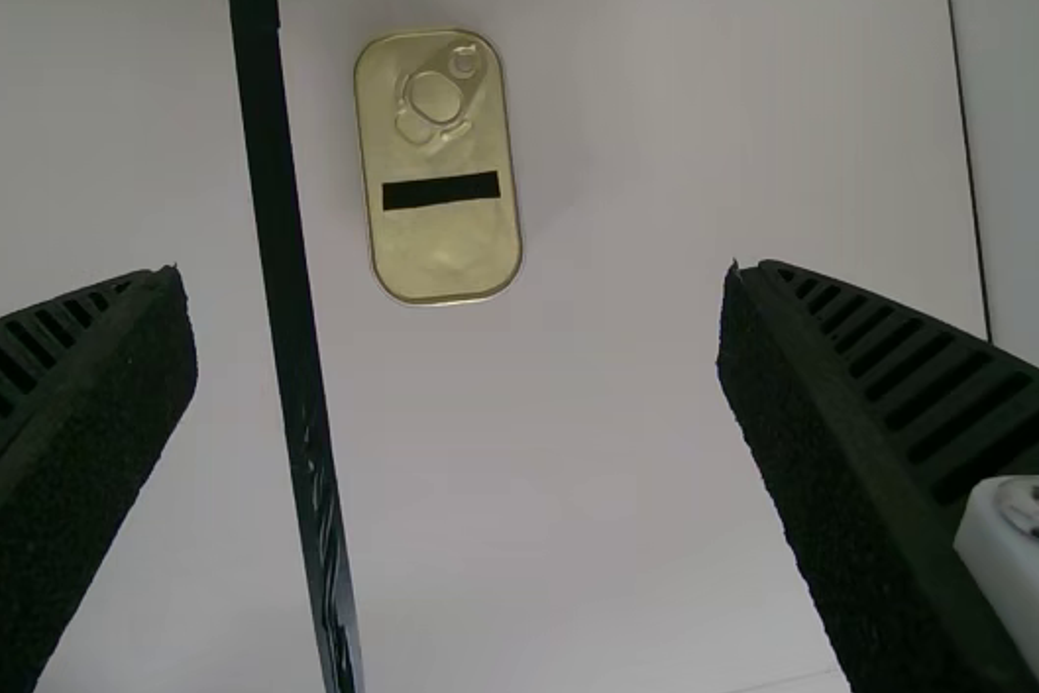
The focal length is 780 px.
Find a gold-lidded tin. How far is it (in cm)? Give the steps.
Pixel: (438, 177)
Endpoints: (422, 30), (452, 301)
Size in the image = √((452 − 422)² + (301 − 30)²) = 273 px
Physical size ≈ 9.9 cm
Distance = focal length × physical size / size in the image = 780 × 9.9 / 273 = 28.3 cm
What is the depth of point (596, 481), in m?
0.334
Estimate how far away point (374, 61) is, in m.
0.281
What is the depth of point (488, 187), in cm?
28.5
